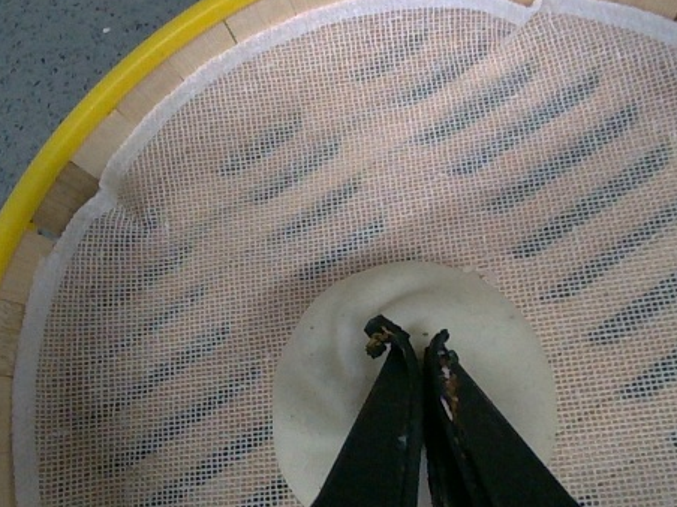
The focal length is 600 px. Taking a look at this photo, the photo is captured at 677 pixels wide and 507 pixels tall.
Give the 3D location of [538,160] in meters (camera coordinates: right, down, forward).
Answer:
(0.052, -0.024, 0.154)

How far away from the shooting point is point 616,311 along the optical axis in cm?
13.9

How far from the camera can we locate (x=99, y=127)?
14.6 centimetres

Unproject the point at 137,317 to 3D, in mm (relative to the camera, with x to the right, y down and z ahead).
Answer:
(-53, 17, 158)

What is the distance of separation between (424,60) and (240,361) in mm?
95

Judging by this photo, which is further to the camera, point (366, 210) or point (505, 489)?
point (366, 210)

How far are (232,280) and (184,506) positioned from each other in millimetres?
56

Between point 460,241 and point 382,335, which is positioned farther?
point 460,241

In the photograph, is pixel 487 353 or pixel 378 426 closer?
pixel 378 426

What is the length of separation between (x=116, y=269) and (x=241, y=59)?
65 mm

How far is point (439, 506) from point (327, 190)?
0.10 m

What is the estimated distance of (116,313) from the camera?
15.8cm

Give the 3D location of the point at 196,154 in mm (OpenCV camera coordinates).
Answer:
(-39, -27, 165)

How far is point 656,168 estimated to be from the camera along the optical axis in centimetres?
14.7

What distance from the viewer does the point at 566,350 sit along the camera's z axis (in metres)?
0.14

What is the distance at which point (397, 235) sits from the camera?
15.5 centimetres

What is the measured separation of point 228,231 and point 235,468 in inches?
2.41

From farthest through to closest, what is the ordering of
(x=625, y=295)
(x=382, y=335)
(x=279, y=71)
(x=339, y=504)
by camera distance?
(x=279, y=71) → (x=625, y=295) → (x=382, y=335) → (x=339, y=504)

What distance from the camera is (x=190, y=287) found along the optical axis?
161 mm

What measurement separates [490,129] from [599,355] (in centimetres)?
6.4

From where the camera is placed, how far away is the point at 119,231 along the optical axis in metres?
0.16

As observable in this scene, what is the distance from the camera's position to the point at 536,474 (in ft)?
0.22

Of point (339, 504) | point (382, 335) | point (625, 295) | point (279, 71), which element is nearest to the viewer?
point (339, 504)
